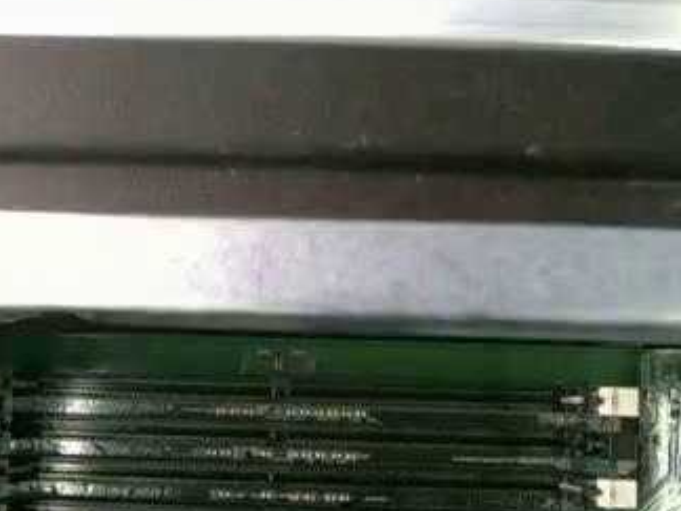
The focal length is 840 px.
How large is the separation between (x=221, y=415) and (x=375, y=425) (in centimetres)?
3.8

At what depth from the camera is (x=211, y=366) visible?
8.08 inches

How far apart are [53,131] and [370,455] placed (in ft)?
0.506

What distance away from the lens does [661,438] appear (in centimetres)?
19.8

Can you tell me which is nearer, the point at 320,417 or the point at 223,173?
the point at 223,173

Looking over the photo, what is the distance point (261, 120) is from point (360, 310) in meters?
0.014

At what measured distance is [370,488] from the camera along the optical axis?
0.197 metres

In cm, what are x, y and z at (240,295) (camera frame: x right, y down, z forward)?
(-0.7, 0.3, 5.6)

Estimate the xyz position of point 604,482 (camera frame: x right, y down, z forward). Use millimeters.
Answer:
(60, 51, 182)

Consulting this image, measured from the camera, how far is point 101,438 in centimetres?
20.2

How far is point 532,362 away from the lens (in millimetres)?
201

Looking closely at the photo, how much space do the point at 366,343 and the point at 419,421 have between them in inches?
0.90

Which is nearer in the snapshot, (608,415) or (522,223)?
(522,223)

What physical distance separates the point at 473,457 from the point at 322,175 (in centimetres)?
15.4

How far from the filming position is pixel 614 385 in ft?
0.651

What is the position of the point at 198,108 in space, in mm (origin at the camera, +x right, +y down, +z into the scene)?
(-9, -10, 57)

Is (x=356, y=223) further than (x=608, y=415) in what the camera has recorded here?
No

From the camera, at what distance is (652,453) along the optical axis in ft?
0.648

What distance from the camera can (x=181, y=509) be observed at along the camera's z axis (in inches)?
7.84

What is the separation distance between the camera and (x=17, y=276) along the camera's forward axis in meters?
0.057

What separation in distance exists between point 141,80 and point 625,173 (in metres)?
0.033
